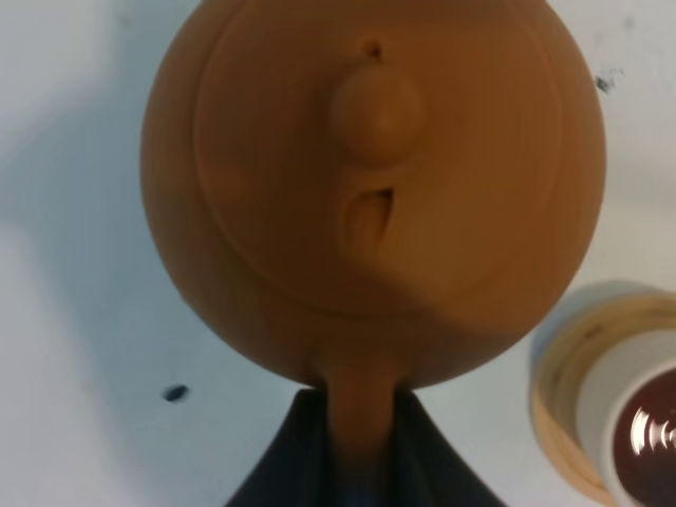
* **depth to the spot at pixel (1, 196):** 24.2cm.
* **depth of the spot at pixel (107, 323):** 23.9cm.
* **the knobbed lid located at (375, 110) camera range:** 9.5cm.
* **excess range of the spot at pixel (481, 408) relative to the spot at pixel (490, 76):** 12.1cm.
* **which nearer the spot at pixel (651, 284) or the spot at pixel (325, 203):** The spot at pixel (325, 203).
* **the spot at pixel (627, 128) camera distance:** 20.8cm.
